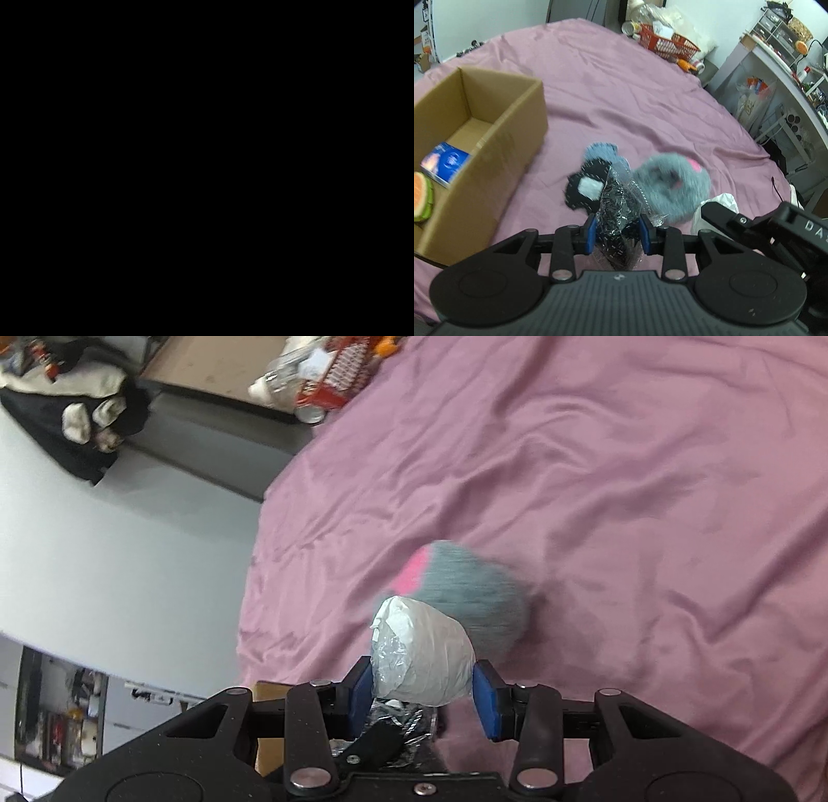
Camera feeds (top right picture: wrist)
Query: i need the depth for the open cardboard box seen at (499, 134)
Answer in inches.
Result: 5.2
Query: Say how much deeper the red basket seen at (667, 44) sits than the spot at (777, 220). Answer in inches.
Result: 16.3
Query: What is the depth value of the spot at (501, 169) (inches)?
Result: 5.9
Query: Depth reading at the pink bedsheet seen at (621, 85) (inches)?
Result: 14.0
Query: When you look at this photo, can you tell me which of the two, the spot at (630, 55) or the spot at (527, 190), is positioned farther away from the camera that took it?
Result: spot at (630, 55)
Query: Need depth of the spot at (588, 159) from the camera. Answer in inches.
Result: 9.0
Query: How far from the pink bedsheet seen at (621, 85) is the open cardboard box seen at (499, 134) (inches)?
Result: 11.1
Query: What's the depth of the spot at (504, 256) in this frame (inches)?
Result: 2.5
